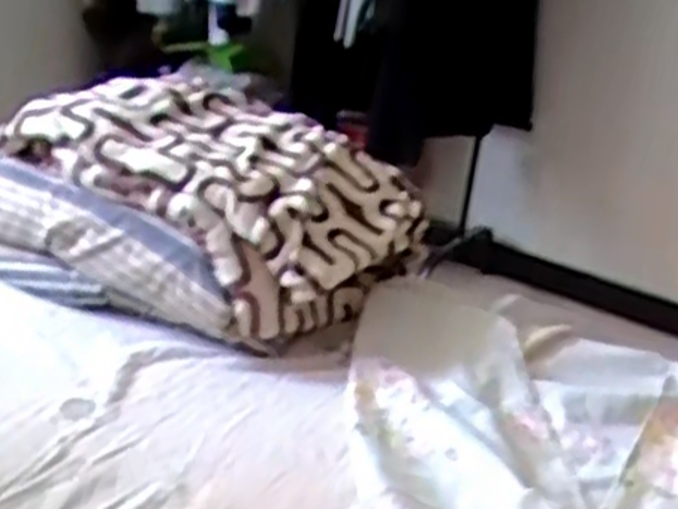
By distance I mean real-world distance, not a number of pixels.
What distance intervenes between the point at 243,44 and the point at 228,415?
1.536 metres

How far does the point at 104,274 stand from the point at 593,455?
2.332ft

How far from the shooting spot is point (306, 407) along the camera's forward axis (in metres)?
1.221

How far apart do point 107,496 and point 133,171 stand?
1.643 feet

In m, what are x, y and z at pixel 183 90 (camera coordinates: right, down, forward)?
(-0.270, -0.284, 1.617)

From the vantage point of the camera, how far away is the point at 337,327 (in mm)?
1384

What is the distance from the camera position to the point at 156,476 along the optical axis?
3.435 feet

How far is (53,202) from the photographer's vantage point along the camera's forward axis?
1377mm

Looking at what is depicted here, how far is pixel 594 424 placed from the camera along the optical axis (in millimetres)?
1220

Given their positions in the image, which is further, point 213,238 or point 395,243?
point 395,243

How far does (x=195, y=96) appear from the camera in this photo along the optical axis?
5.243 feet

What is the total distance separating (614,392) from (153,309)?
2.136ft

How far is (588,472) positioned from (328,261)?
0.438 meters

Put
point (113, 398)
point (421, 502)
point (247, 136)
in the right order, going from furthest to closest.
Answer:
point (247, 136) > point (113, 398) > point (421, 502)

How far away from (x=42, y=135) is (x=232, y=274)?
0.398m

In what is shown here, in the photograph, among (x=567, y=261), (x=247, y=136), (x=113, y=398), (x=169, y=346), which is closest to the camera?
(x=113, y=398)

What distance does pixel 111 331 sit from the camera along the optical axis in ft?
4.405

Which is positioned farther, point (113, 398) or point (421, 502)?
point (113, 398)

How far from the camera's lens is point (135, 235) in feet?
4.439

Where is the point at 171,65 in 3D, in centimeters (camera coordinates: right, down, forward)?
(-48.3, -54.5, 268.8)

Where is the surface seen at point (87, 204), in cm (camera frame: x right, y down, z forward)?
(-37.7, -7.5, 139.7)

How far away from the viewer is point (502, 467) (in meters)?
1.069

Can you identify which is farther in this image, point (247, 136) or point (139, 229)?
point (247, 136)
